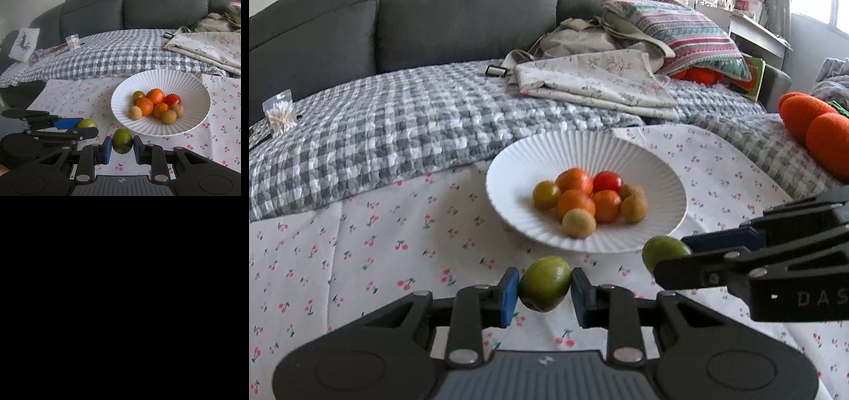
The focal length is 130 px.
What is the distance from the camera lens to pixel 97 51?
50.2 centimetres

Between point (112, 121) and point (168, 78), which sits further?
point (168, 78)

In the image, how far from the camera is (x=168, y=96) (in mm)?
272

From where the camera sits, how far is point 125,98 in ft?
1.005

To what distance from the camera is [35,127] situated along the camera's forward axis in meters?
0.169

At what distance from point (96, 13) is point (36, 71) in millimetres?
603

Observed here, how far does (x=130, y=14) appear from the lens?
780 mm

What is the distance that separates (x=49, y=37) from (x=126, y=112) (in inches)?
47.04

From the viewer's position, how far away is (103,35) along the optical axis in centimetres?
79.0

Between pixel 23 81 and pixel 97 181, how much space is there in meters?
0.850

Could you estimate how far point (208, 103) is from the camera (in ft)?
0.725

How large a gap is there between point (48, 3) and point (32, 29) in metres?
0.387

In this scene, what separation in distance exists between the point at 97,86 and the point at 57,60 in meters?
0.290

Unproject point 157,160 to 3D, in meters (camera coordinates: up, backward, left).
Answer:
(-0.037, -0.071, -0.022)

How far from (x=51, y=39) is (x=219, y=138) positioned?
4.426 ft

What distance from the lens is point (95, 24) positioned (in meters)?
0.877

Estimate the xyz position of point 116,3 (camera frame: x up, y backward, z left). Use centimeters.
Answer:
(67.5, -78.6, 3.2)

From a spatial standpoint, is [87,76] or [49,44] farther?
[49,44]

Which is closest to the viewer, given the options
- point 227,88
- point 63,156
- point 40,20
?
point 63,156

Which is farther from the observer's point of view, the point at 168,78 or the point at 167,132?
the point at 168,78

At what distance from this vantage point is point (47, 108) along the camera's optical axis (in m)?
0.399

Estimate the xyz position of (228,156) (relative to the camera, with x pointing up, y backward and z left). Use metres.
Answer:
(-0.100, -0.161, -0.192)

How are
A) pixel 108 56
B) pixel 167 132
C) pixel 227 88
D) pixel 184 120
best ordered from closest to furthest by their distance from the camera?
pixel 167 132 → pixel 184 120 → pixel 227 88 → pixel 108 56
